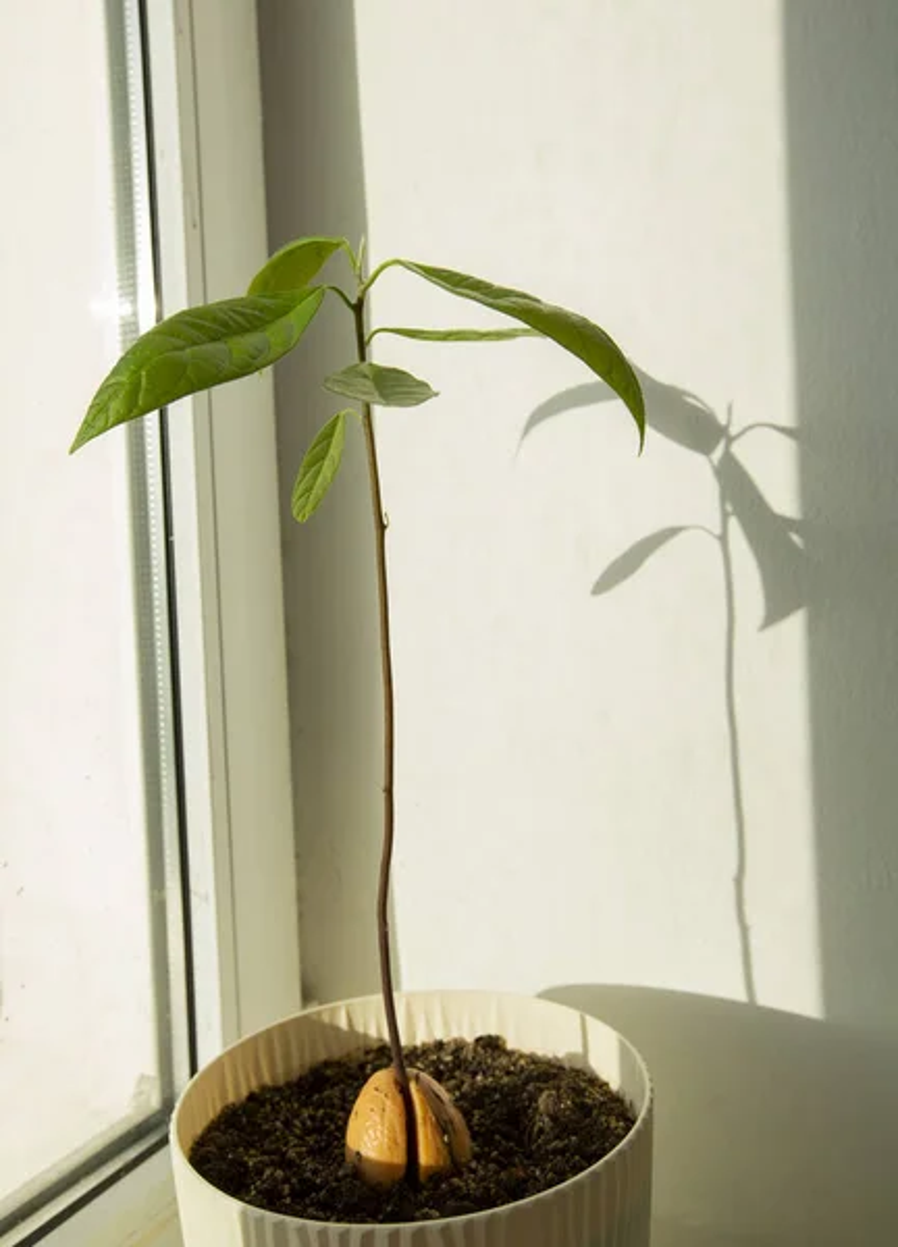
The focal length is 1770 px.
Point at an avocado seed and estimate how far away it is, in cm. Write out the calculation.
Pixel: (393, 1135)
Endpoints: (348, 1131), (466, 1129)
Span in pixels = sqrt((466 - 348)^2 + (1131 - 1129)^2) = 118 px
Real span: about 3.8 cm
Distance from the camera = focal length * real span / span in pixels = 1770 * 3.8 / 118 = 57.0 cm
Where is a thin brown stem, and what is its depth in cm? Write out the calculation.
Pixel: (385, 757)
Endpoints: (360, 296), (410, 1175)
Span in pixels = sqrt((410 - 360)^2 + (1175 - 296)^2) = 880 px
Real span: about 27.3 cm
Distance from the camera = focal length * real span / span in pixels = 1770 * 27.3 / 880 = 54.9 cm
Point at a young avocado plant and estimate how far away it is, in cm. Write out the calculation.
Pixel: (254, 346)
Endpoints: (312, 237), (412, 1177)
Span in pixels = sqrt((412 - 312)^2 + (1177 - 237)^2) = 945 px
Real span: about 27.8 cm
Distance from the camera = focal length * real span / span in pixels = 1770 * 27.8 / 945 = 52.1 cm
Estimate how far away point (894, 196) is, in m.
0.624
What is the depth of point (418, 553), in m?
0.725
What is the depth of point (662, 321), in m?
0.667
